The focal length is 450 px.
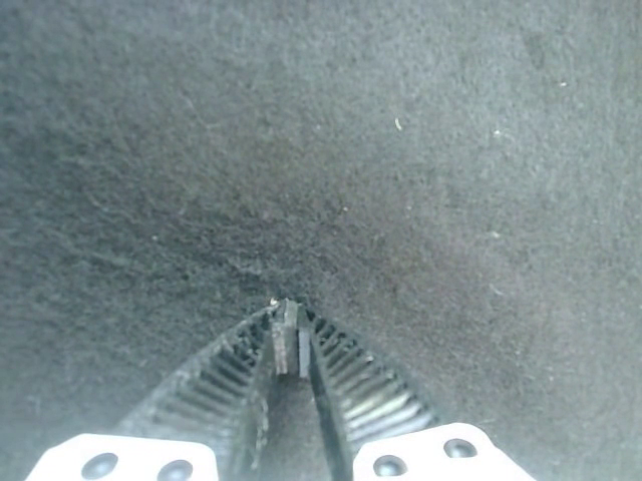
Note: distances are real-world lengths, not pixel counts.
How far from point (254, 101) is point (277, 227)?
0.037 m

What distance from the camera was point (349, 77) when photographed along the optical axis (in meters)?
0.134

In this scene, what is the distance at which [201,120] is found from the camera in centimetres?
12.8

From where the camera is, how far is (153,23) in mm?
121

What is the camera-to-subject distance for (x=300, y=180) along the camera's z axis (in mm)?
136

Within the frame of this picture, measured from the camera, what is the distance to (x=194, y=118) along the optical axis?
12.8 cm

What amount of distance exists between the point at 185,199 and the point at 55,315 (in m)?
0.044

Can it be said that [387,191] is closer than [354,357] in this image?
No

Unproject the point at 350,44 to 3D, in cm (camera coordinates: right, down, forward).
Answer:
(1.0, -5.4, 13.2)

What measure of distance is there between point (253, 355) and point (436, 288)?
66 mm

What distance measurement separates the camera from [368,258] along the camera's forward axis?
0.140 m

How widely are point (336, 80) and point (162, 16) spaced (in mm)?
50

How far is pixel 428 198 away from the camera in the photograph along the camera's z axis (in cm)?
14.2

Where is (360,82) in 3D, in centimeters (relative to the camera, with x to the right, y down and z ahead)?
(1.3, -4.4, 13.4)

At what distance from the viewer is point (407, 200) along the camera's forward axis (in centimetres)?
14.1

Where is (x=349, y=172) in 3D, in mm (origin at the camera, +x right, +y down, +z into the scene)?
(10, -18, 139)

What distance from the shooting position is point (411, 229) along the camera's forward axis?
0.141m

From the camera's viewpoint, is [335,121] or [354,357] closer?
[354,357]

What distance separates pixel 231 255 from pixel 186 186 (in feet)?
0.075
